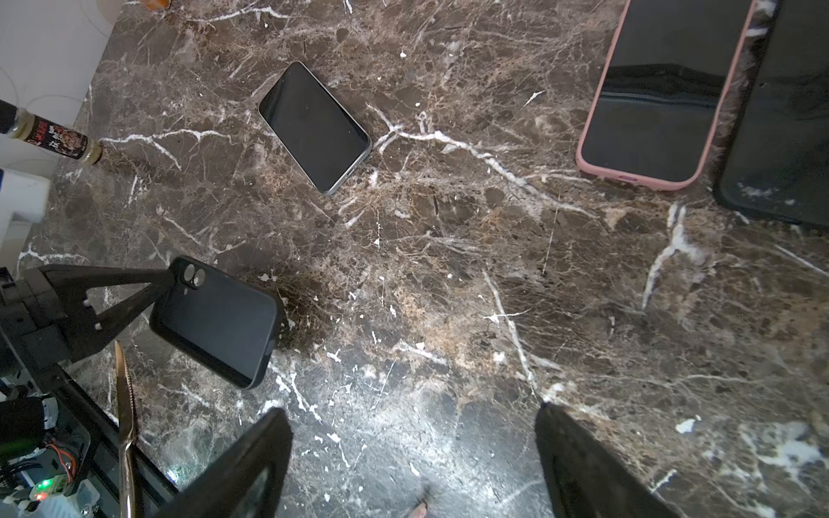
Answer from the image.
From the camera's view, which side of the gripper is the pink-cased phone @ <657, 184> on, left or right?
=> Right.
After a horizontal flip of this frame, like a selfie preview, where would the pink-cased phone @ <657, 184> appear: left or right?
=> Left.
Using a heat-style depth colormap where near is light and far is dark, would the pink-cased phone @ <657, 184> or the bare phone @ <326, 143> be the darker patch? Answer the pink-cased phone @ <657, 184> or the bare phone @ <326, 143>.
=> The bare phone.
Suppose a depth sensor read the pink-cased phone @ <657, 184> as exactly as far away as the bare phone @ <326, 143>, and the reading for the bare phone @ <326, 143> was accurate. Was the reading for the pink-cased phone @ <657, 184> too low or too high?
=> Too high.
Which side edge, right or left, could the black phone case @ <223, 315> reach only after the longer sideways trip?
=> Right.
